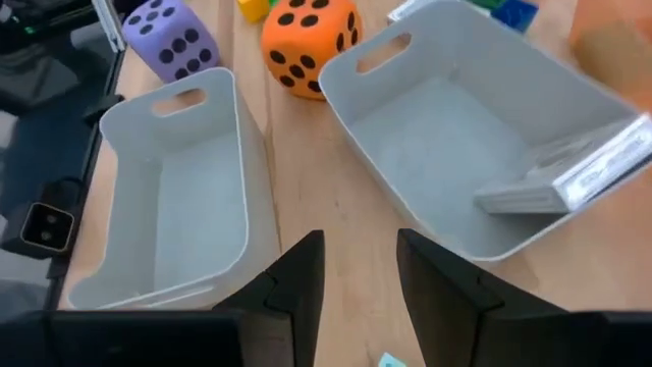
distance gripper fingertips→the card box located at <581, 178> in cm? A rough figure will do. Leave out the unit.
14
